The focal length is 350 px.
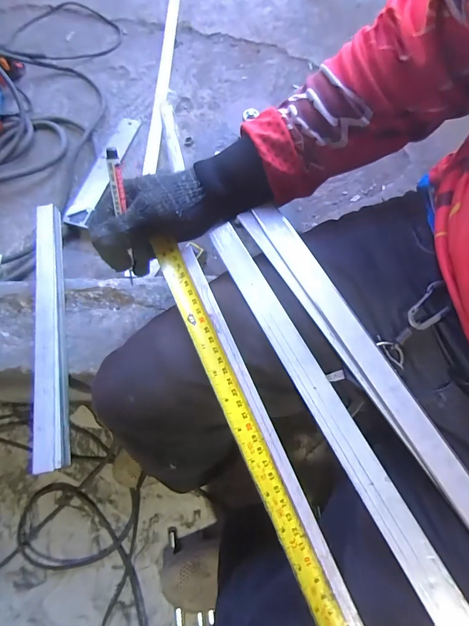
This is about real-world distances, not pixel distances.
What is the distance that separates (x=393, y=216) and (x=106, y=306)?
1.278 feet

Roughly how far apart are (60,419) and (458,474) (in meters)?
0.417

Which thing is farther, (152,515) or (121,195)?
(152,515)

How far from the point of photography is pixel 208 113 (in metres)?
0.774

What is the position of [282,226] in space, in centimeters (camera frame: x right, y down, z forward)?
(4.6, -8.4, 34.3)

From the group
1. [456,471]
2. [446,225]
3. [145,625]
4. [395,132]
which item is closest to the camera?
[456,471]

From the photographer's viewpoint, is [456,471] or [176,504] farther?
[176,504]

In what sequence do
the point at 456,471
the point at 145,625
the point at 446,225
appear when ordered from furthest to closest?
1. the point at 145,625
2. the point at 446,225
3. the point at 456,471

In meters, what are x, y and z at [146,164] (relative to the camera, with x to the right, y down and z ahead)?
(-0.182, -0.308, 0.733)

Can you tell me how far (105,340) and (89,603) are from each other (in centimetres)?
57.6

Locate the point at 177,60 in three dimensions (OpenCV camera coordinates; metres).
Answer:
(-0.136, -0.607, 0.849)

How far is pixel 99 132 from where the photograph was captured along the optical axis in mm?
758

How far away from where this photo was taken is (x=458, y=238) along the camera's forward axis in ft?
0.887

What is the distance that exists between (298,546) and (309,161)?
32.1 cm

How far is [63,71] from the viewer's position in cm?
82.9

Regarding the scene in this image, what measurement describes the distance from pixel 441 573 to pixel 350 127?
0.345 m

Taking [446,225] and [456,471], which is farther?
[446,225]

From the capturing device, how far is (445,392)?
0.294 metres

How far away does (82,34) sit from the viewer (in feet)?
2.897

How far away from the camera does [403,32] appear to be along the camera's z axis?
0.884 feet

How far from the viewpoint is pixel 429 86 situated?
0.924 feet

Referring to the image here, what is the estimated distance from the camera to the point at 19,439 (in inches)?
31.54

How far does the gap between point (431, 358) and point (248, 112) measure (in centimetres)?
54.2
